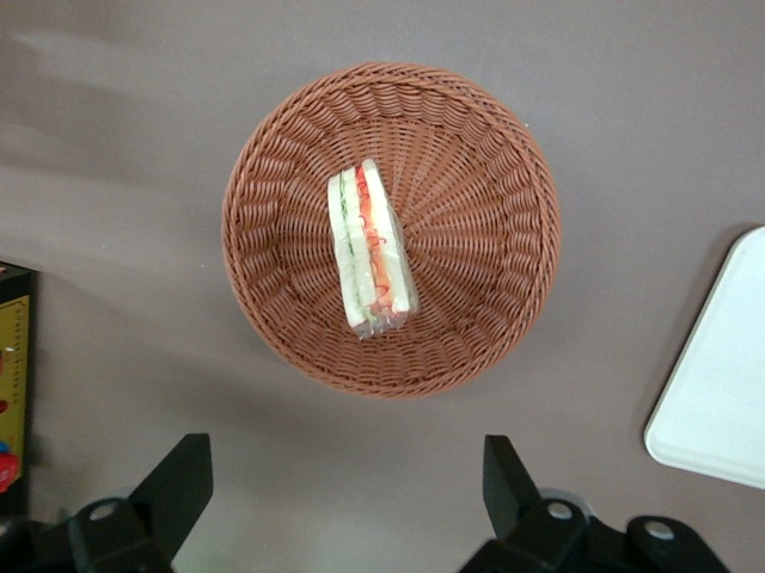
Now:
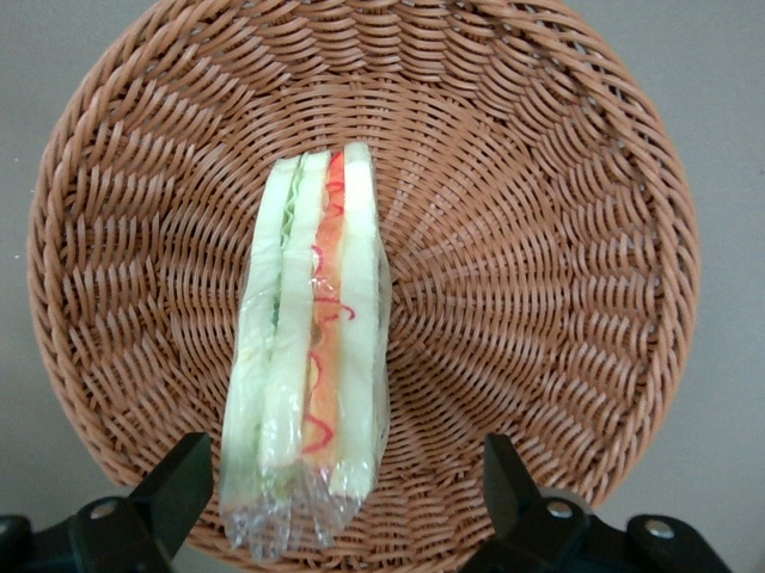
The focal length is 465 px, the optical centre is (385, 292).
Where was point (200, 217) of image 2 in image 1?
[295, 218]
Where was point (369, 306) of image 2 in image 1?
[392, 235]
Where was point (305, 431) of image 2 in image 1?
[376, 290]
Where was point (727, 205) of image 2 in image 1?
[581, 135]
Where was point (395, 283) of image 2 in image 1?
[404, 226]
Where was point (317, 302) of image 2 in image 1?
[368, 239]
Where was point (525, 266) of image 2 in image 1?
[472, 199]
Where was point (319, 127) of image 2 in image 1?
[345, 155]
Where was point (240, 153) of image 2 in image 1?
[308, 179]
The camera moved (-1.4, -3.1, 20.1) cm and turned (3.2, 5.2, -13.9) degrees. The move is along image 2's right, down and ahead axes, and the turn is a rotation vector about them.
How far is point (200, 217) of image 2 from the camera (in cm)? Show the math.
Same point in image 1: (295, 218)
Lens distortion: small
With the camera's turn undone = (295, 218) rotated by (-3.2, -5.2, 13.9) degrees = (269, 218)
Shift in x = 269 - 200 = 69 px
Pixels from centre = 269 - 385 = -116 px
Depth = (focal length * move right - pixels from centre * move ahead) / shift = (465 * (-1.4) - (-116) * 20.1) / 69 = (-651 - (-2331.6)) / 69 = 1680.6 / 69 = 24.4 cm
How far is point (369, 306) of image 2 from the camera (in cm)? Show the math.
Same point in image 1: (392, 235)
Lens distortion: small
With the camera's turn undone = (392, 235) rotated by (-3.2, -5.2, 13.9) degrees = (361, 259)
Shift in y = 259 - 306 = -47 px
Pixels from centre = 259 - 292 = -33 px
Depth = (focal length * move down - pixels from centre * move ahead) / shift = (465 * (-3.1) - (-33) * 20.1) / (-47) = (-1441.5 - (-663.3)) / (-47) = -778.2 / (-47) = 16.6 cm
